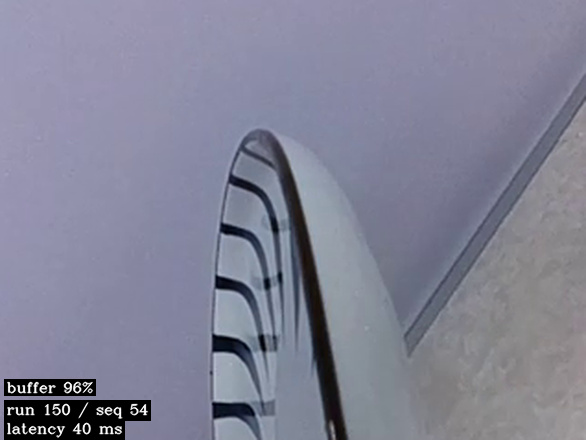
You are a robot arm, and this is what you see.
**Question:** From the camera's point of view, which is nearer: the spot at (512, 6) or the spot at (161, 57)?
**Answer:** spot at (161, 57)

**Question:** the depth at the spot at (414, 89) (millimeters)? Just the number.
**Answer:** 585

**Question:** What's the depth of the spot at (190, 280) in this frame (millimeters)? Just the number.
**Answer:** 512

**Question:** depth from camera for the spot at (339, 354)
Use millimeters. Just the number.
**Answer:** 77

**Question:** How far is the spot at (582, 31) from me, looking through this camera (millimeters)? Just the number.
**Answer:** 685

